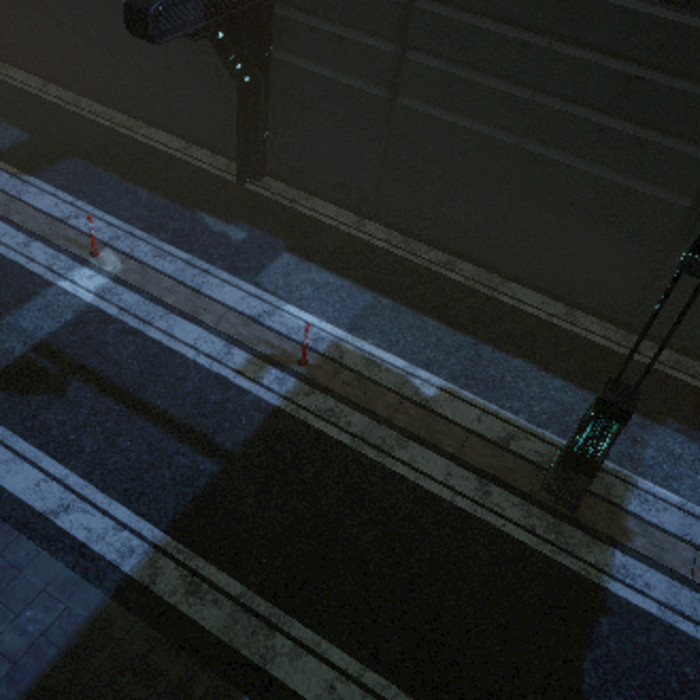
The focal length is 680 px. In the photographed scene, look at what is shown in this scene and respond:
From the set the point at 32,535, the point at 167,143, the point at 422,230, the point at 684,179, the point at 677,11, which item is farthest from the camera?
the point at 167,143

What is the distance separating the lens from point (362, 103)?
13.7m

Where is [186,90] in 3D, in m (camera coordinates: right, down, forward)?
(-4.02, -6.38, 16.15)

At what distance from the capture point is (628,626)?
9.74 meters

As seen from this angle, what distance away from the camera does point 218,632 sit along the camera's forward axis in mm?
8922

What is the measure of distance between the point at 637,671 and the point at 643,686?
0.59 feet

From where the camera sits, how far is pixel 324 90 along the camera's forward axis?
14010 mm

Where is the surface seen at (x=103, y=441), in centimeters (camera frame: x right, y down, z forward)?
(-384, 139, 1061)

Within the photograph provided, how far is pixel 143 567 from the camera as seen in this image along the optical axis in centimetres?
936

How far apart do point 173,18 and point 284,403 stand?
22.2 ft

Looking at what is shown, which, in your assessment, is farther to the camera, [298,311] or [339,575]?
[298,311]

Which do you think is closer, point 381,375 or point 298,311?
point 381,375

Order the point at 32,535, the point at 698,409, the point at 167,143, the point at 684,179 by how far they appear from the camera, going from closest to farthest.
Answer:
1. the point at 32,535
2. the point at 684,179
3. the point at 698,409
4. the point at 167,143

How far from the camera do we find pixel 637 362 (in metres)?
13.4

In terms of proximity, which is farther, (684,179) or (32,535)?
(684,179)

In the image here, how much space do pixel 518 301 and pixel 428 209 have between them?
2.77 m

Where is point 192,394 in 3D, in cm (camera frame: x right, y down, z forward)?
(-266, 72, 1146)

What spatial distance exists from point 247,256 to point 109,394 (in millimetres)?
4367

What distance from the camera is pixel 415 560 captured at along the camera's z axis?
32.7ft

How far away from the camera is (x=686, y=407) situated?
1277cm

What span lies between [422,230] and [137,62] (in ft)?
27.3

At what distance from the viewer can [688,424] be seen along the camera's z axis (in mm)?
12487

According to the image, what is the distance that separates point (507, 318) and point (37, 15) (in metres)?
14.4
